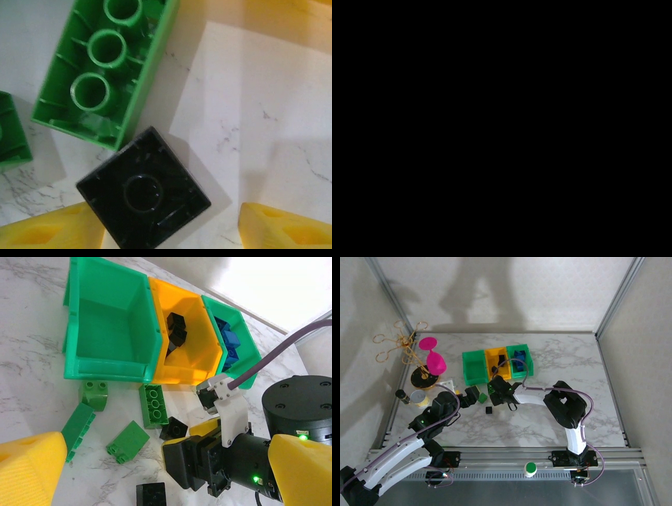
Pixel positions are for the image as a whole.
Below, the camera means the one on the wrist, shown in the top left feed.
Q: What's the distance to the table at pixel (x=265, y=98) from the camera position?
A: 3.8 in
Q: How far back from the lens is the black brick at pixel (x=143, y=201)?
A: 3.1 in
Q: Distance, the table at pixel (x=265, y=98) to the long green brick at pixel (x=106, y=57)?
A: 2.6 in
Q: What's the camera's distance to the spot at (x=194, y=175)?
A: 3.8 in
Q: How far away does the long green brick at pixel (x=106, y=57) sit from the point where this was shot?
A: 3.6 in
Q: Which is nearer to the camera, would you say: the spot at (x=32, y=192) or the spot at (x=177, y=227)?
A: The spot at (x=177, y=227)
